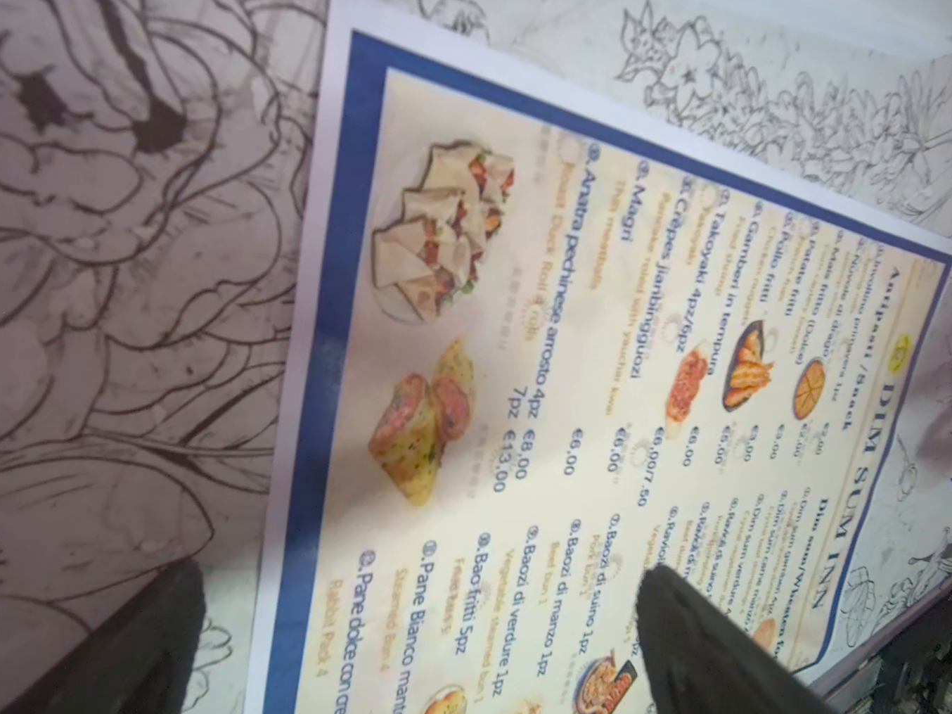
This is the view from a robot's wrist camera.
The gap between the jaw tips and the menu at (608, 335) is about 8.0cm.
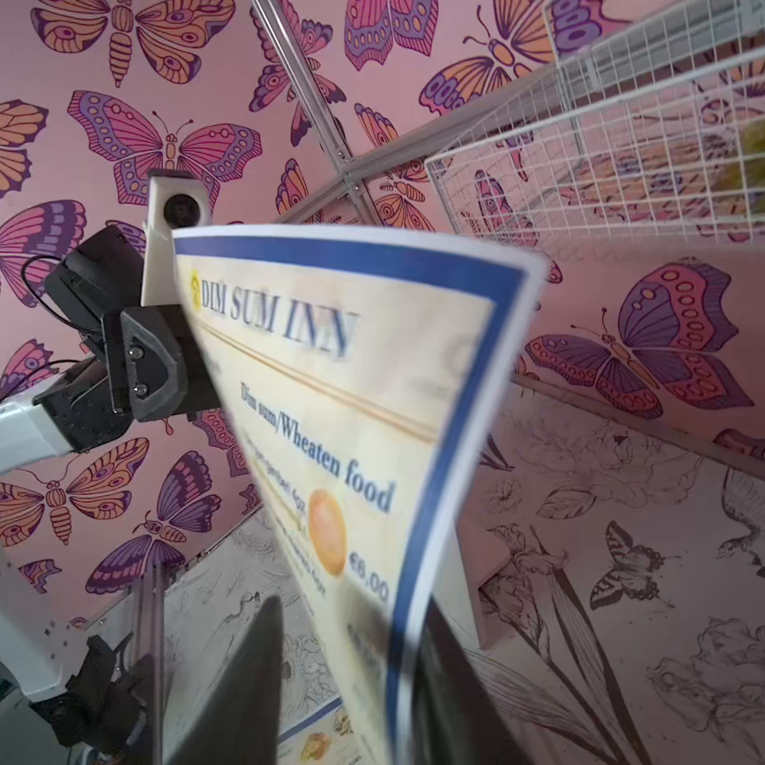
The gap between the jaw tips and the menu at (358, 330) is about 6.1cm.
